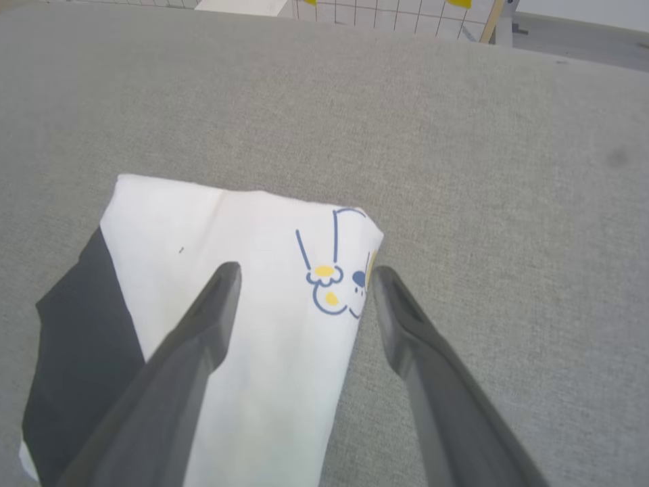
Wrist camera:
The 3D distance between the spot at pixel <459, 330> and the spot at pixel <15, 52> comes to 56 centimeters.
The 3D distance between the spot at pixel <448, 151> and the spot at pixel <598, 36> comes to 93 centimeters.
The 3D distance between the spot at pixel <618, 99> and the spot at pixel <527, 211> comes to 17 centimeters.
